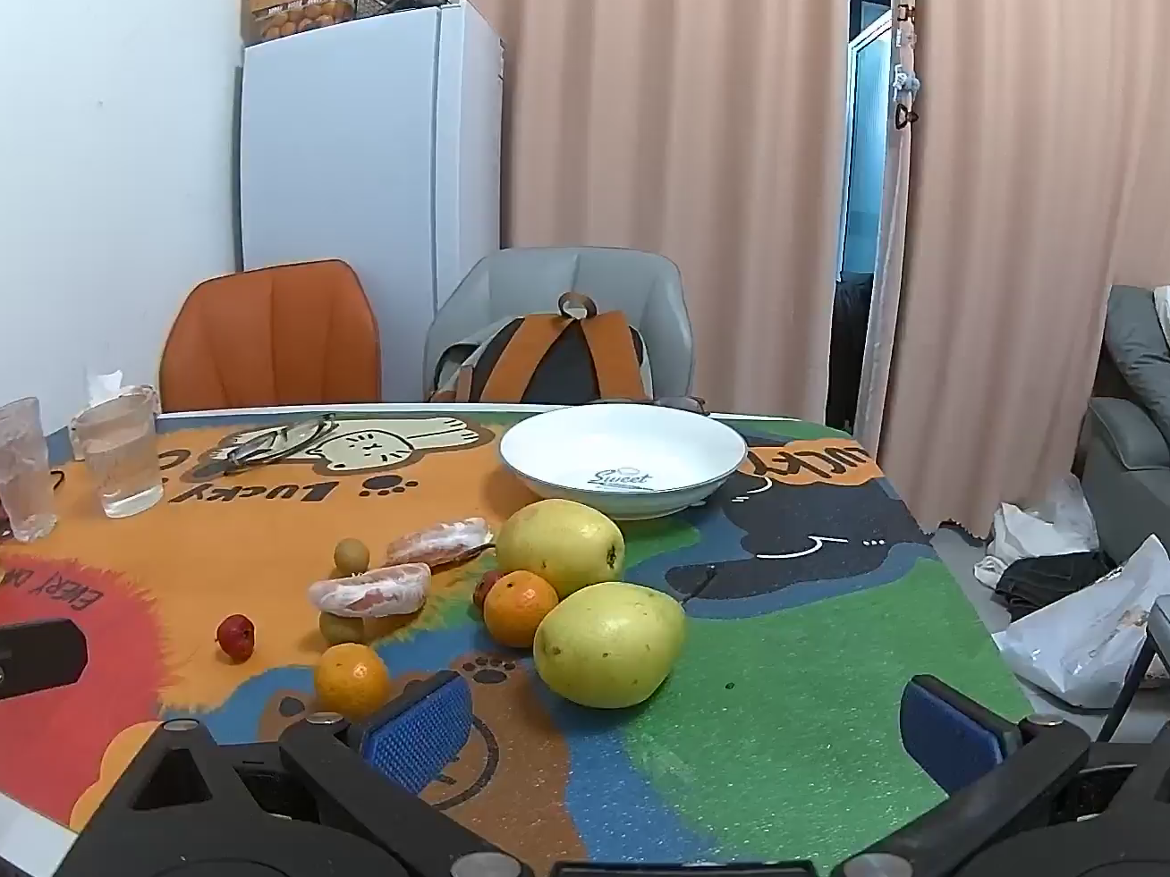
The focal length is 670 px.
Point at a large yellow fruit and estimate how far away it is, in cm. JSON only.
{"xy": [607, 647], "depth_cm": 29.4}
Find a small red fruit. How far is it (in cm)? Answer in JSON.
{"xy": [234, 636], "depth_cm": 31.4}
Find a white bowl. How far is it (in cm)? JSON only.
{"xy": [637, 462], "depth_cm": 58.8}
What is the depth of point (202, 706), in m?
0.282
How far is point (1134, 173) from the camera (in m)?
1.525
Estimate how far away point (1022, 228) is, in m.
1.598
